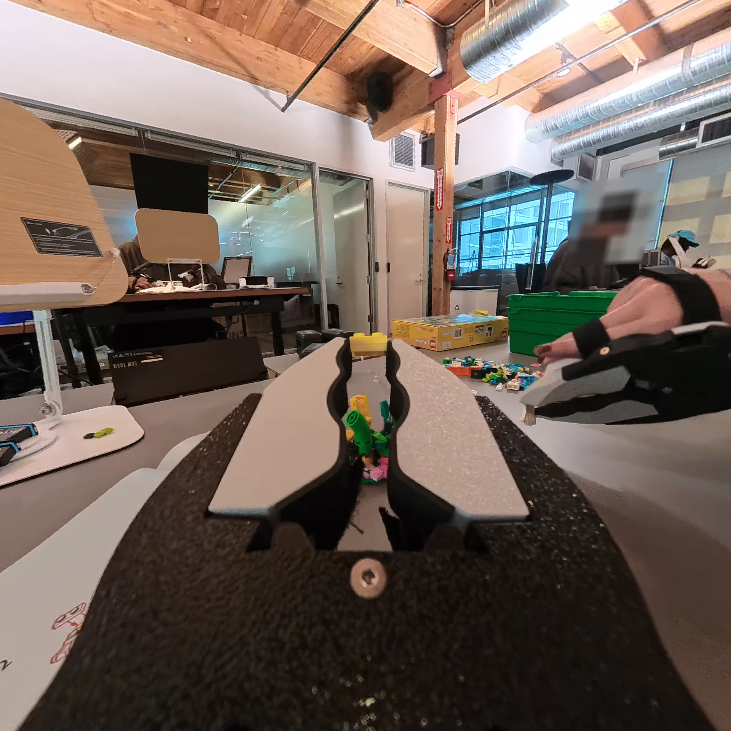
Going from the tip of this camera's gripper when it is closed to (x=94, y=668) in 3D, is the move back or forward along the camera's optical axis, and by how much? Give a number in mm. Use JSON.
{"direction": "back", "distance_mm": 101}

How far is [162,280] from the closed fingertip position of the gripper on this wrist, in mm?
2009

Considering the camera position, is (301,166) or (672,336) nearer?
(672,336)

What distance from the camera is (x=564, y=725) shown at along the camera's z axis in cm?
3.7

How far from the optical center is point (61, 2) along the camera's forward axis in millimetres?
2453

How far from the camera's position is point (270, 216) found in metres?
3.882

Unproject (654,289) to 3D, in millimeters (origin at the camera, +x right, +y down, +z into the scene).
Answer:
(220, -57, 233)

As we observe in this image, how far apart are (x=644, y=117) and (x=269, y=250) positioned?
501.7cm

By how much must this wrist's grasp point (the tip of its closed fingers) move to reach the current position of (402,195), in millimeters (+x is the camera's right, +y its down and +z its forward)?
(592, -2728, 4805)

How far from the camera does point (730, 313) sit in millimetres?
214

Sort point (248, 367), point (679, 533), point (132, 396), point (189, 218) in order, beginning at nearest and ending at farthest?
point (679, 533) → point (132, 396) → point (248, 367) → point (189, 218)

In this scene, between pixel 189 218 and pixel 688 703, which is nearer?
pixel 688 703

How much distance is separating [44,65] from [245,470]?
4.325 meters

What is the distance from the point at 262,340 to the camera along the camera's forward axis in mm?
4347

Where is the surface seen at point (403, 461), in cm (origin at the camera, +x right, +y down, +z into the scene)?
(0.9, 2.3, 7.4)

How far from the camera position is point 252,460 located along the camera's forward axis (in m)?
0.073

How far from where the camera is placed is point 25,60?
2.438 meters

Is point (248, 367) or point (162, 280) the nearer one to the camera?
point (248, 367)

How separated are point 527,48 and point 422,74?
62.47 inches

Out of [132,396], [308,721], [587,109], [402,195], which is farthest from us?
[402,195]

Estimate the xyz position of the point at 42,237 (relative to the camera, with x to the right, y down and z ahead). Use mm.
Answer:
(-364, -144, 345)

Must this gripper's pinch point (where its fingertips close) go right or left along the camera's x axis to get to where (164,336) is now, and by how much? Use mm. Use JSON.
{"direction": "left", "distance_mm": 1126}

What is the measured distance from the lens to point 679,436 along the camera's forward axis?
1.035ft

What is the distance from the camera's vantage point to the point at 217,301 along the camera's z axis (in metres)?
1.841

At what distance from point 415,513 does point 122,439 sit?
1.277 feet

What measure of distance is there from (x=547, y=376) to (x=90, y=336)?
2106mm

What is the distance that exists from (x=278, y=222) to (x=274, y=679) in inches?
177.19
